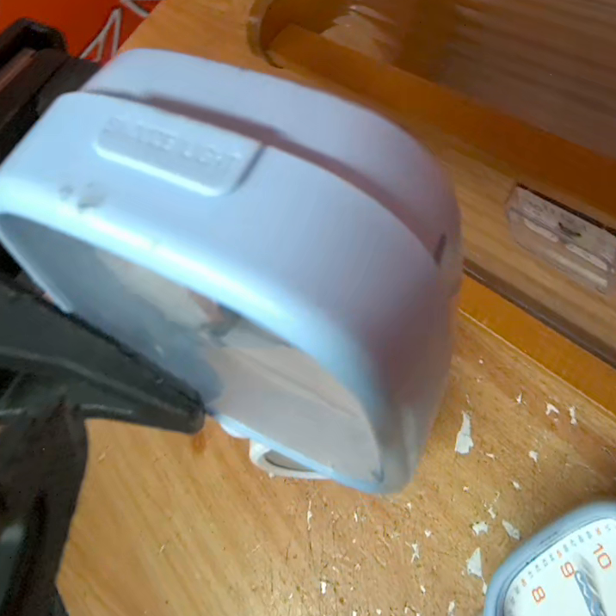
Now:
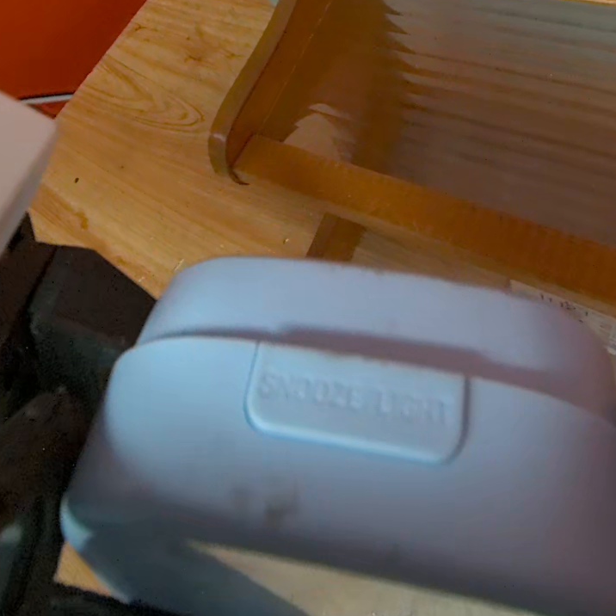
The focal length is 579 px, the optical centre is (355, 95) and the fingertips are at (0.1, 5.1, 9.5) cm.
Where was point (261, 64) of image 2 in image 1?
out of view
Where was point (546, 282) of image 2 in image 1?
[552, 189]
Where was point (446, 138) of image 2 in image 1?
[494, 56]
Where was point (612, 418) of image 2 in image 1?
[406, 216]
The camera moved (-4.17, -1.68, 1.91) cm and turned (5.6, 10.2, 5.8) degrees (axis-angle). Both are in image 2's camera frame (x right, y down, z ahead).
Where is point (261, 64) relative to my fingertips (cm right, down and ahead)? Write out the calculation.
Same point in image 1: out of view, so can't triangulate
Depth by eye: about 27.3 cm
Right of the camera = (x - centre x) * depth / focal length = (261 - 355) * 27.3 / 579 = -4.4 cm
Down from the camera = (y - centre y) * depth / focal length = (64 - 95) * 27.3 / 579 = -1.5 cm
From the fingertips = (right, down, depth) - fingertips = (-4.4, -1.5, 27.3) - (0.1, 5.1, 9.5) = (-4.5, -6.6, 17.8) cm
Between the fingers? no
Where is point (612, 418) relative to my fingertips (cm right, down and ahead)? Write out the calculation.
Same point in image 1: (406, 216)
Lens distortion: small
Without the rotation = (406, 216) rotated by (-5.6, -10.2, -5.8) degrees = (318, 276)
Disparity in x = 318 - 612 = -294 px
Pixels from centre = 318 - 355 = -37 px
Depth = (focal length * move right - pixels from centre * move ahead) / disparity = (579 * (-4.17) - (-37) * 1.91) / (-294) = (-2414.43 - (-70.67)) / (-294) = -2343.76 / (-294) = 8.0 cm
Right of the camera: about 3.6 cm
Down from the camera: about 4.2 cm
From the fingertips = (right, down, depth) - fingertips = (3.6, 4.2, 8.0) - (0.1, 5.1, 9.5) = (3.5, -0.9, -1.5) cm
Between the fingers? maybe
